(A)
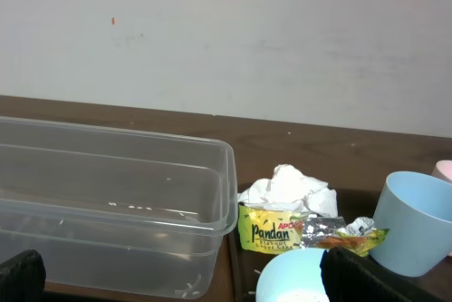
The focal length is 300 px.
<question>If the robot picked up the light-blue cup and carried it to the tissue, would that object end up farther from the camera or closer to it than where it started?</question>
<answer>farther</answer>
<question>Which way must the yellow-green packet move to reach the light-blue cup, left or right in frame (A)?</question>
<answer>right</answer>
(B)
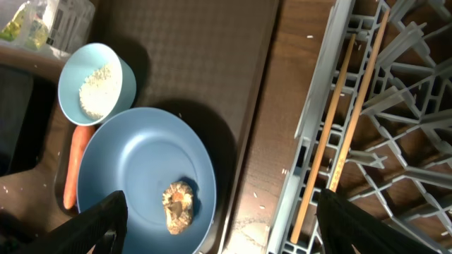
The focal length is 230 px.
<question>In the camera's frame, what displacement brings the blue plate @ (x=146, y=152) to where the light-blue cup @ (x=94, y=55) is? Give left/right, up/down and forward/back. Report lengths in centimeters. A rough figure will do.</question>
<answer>left: 8 cm / up: 15 cm / forward: 1 cm</answer>
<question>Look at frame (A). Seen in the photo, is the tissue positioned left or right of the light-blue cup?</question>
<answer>left</answer>
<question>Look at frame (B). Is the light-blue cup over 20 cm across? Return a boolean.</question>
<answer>false</answer>
